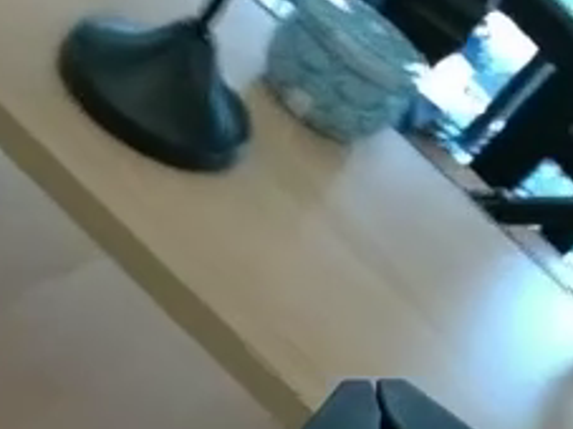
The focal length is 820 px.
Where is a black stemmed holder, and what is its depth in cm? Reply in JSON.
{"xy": [142, 76], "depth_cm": 25.1}
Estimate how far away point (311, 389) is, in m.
0.222
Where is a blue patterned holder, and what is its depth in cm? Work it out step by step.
Location: (344, 61)
Opposite edges: (274, 33), (412, 102)
Size in pixels = sqrt((412 - 274)^2 + (102 - 33)^2) = 154 px
Real size ≈ 6.2 cm
Depth = focal length * real size / size in pixels = 820 * 6.2 / 154 = 33.0 cm
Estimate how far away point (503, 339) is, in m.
0.309
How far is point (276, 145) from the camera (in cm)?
30.6
